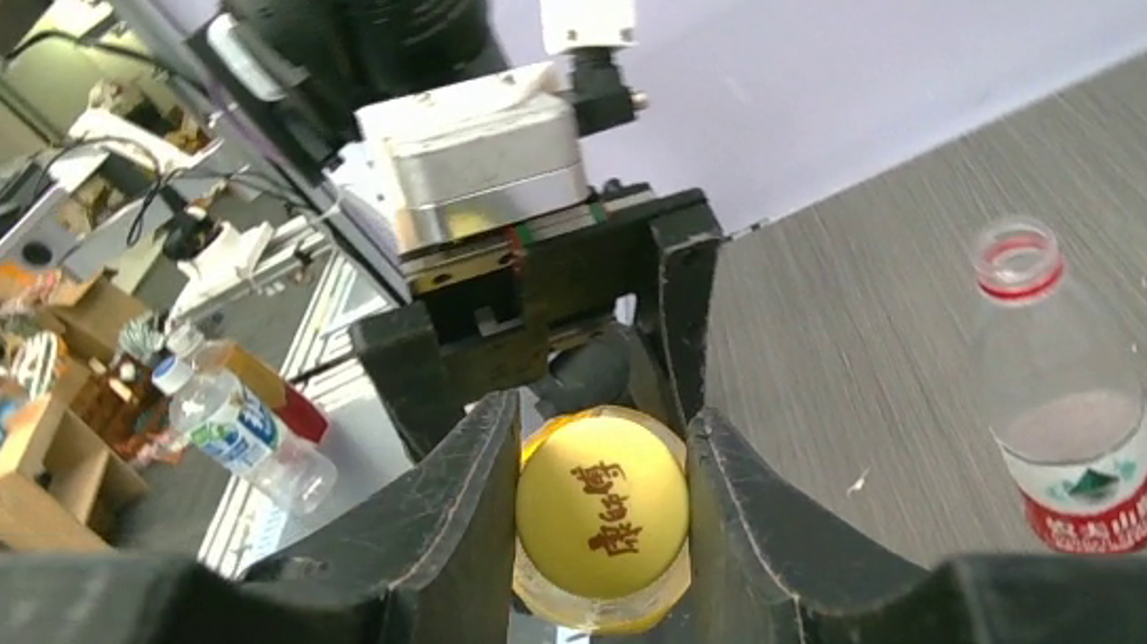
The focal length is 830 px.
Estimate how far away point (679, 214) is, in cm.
24.9
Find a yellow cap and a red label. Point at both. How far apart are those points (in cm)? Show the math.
Yellow cap: at (600, 486), depth ~ 13.2 cm
Red label: at (1116, 528), depth ~ 36.8 cm
Difference across the image ~ 23.6 cm
Depth difference = 36.8 - 13.2 = 23.6 cm
Straight-line distance = sqrt(difference across the image**2 + depth difference**2) = sqrt(23.6**2 + 23.6**2) = 33.4 cm
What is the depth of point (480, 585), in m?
0.101
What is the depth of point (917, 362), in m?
0.582
